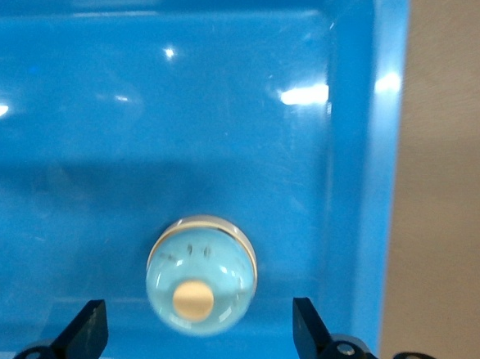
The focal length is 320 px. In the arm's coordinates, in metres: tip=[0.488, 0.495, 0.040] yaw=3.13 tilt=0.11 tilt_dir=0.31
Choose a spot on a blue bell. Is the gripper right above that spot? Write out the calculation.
Blue bell: pixel (201, 274)
Spot straight below the gripper: (199, 304)
Gap right in the image ≈ 0.002 m
Gap up in the image ≈ 0.020 m
Image right, in the arm's axes = (cos(yaw), sin(yaw)) = (cos(3.13), sin(3.13)) = (-1.000, 0.012)
Image up, in the arm's axes = (-sin(yaw), cos(yaw)) = (-0.012, -1.000)
Move = gap right · image right + gap up · image up = 0.002 · (-1.000, 0.012) + 0.020 · (-0.012, -1.000) = (-0.002, -0.020) m
Goal = tip + move = (0.488, 0.495) + (-0.002, -0.020) = (0.486, 0.475) m
Distance to move = √((-0.002)² + (-0.020)²) = 0.02010 m
Lined up (within 0.02 m)? 0.02010 ≥ 0.02, so no
